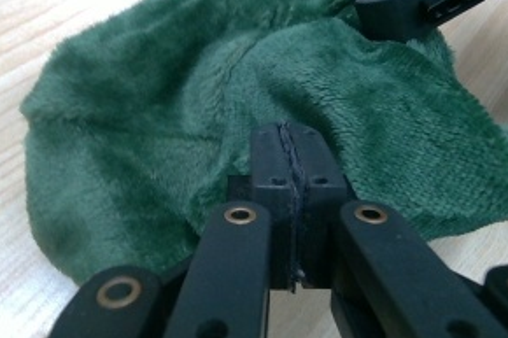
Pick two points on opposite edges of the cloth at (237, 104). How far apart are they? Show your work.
Actual size ~ 12.6 cm
Endpoints: (30, 130), (456, 78)
Size in the image = sqrt((456 - 30)**2 + (130 - 78)**2) = 429 px
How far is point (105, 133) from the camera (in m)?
0.121
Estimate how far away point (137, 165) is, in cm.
10.6
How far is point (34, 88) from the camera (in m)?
0.123
